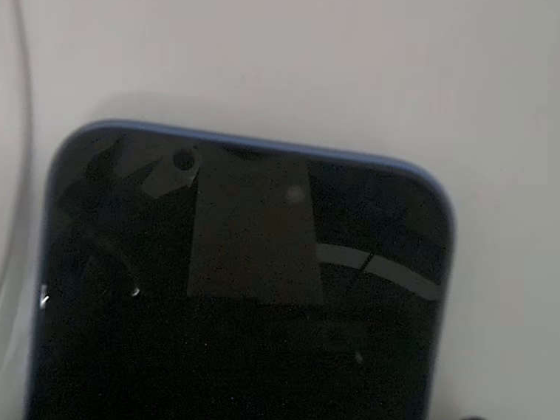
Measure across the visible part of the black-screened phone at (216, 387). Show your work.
True size: about 7.3 cm
Edges: (30, 367), (426, 411)
Size in the image = sqrt((426 - 30)^2 + (411 - 367)^2) = 398 px
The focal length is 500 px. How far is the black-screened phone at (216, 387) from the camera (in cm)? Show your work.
Depth = focal length * true size / size in the image = 500 * 7.3 / 398 = 9.2 cm
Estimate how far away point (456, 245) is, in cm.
9.7
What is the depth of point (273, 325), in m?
0.089
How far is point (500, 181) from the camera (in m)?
0.096
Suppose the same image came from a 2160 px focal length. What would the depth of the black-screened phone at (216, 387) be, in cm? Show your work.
Depth = focal length * true size / size in the image = 2160 * 7.3 / 398 = 39.6 cm
